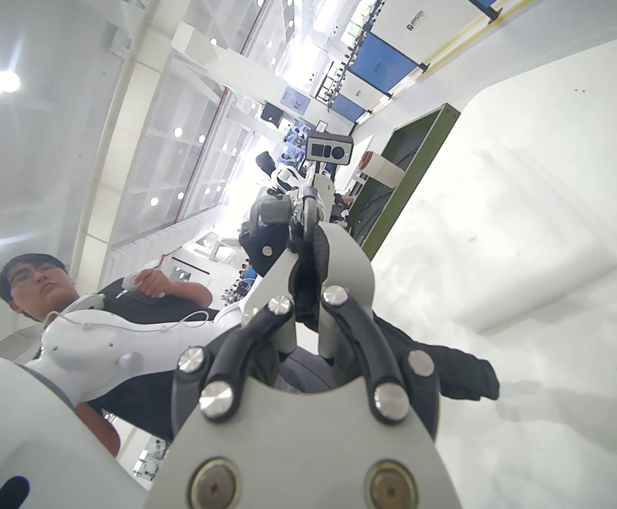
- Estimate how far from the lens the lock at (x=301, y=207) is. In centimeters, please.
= 12.6
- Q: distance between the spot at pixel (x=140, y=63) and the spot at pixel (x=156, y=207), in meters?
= 3.193
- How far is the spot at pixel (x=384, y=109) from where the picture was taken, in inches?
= 181.9
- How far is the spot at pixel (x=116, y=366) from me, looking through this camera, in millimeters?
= 360
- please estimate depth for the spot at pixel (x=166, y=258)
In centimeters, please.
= 632.9
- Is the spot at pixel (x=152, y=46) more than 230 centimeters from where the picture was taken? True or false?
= True
